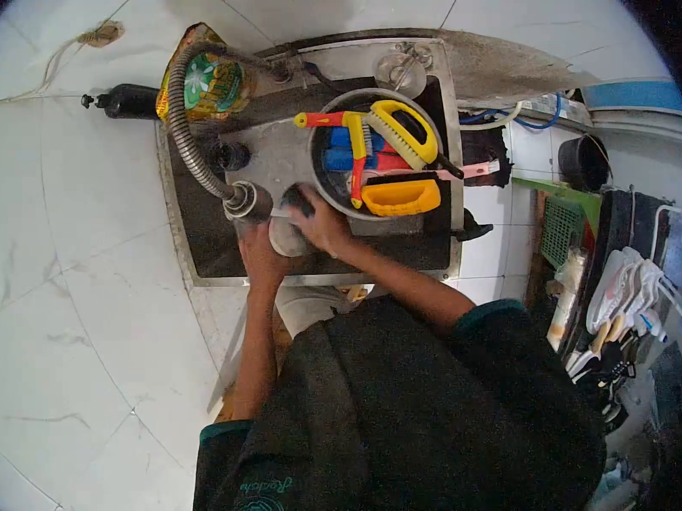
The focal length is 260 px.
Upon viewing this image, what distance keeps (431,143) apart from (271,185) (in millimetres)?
454

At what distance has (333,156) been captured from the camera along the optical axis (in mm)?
413

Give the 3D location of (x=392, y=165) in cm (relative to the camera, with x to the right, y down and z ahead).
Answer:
(9.2, -15.5, 42.9)

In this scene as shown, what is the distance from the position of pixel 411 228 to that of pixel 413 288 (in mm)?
280

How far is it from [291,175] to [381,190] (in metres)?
0.343

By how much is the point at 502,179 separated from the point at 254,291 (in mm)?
1202

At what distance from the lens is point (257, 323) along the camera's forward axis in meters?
0.410

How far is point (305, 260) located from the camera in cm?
49.0

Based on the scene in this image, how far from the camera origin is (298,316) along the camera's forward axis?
1.946 ft

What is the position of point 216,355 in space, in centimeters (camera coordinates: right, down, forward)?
(-35.3, 28.7, 65.2)

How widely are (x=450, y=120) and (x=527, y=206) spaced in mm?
1032

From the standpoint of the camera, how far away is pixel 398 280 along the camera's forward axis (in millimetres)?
399

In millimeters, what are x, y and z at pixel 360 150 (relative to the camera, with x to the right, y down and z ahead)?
(32, -159, 377)

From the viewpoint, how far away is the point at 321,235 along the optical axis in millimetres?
432

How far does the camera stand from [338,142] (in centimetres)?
40.1

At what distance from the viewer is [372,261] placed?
419 millimetres

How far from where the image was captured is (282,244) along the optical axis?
435 millimetres
